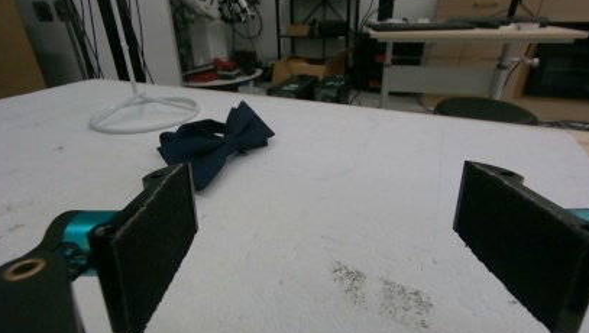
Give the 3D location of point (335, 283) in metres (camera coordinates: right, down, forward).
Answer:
(0.021, 0.061, 0.166)

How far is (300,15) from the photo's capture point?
3.276m

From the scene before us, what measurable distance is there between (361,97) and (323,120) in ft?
8.157

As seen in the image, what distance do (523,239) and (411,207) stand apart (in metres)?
0.152

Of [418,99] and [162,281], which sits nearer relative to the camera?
[162,281]

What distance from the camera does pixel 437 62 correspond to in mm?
2377

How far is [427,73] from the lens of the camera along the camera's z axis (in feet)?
5.560

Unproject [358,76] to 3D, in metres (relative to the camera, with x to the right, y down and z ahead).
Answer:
(0.579, -0.822, 2.859)

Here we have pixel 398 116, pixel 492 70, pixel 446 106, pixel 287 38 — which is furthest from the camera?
pixel 287 38

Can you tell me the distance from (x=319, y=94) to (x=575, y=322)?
1809mm

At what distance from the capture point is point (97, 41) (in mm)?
1301

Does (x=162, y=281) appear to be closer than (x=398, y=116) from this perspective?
Yes

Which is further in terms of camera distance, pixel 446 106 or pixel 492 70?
pixel 492 70

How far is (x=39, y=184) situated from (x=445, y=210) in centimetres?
32.4

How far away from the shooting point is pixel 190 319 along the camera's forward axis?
0.488 ft

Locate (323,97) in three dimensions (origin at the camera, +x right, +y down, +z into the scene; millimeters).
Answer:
(167, -396, 1816)

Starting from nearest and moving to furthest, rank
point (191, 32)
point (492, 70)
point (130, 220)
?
1. point (130, 220)
2. point (492, 70)
3. point (191, 32)

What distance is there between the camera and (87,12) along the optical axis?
1.214 meters

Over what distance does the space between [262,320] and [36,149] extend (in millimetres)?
328

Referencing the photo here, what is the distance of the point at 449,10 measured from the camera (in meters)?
2.132

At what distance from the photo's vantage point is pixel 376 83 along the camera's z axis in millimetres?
2817

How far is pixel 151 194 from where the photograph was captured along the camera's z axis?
7.4 cm

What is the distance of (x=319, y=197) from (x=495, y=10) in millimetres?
2416
